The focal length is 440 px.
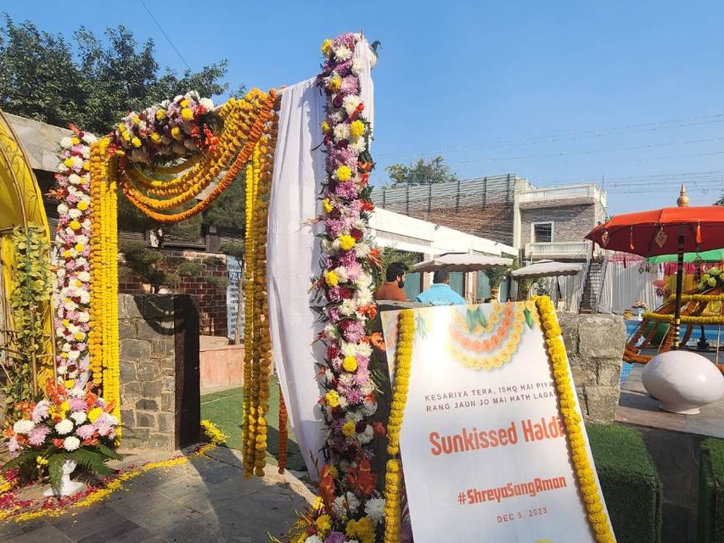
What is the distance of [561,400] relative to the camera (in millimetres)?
2130

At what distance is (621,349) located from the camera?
3.57 metres

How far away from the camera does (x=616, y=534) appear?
2.44m

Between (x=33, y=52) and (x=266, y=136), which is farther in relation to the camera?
(x=33, y=52)

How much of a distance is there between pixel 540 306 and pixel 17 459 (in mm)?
4415

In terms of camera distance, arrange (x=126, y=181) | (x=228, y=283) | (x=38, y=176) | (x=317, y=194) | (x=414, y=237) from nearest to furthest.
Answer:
(x=317, y=194), (x=126, y=181), (x=38, y=176), (x=228, y=283), (x=414, y=237)

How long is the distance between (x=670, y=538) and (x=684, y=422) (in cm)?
95

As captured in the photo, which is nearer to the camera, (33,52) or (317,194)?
(317,194)

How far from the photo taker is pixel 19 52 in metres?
16.9

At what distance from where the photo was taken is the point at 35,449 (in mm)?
3953

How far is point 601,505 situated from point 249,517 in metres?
2.65

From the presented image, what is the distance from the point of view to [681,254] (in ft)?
17.4

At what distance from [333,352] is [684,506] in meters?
2.85

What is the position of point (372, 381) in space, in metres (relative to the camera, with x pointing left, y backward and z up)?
(-0.06, -2.66, -0.66)

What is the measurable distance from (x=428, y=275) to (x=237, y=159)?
15.3 meters

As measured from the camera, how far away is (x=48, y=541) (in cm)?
316

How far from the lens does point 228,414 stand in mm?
6502

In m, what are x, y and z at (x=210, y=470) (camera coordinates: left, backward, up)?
(1.53, -4.45, -2.00)

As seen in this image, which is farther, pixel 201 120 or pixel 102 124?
pixel 102 124

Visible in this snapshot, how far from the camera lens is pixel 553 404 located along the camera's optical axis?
84.2 inches

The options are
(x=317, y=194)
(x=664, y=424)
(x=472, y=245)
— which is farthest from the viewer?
(x=472, y=245)

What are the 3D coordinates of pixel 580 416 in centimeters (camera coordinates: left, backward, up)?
(-104, -211, -69)

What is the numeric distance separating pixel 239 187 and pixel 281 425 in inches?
276
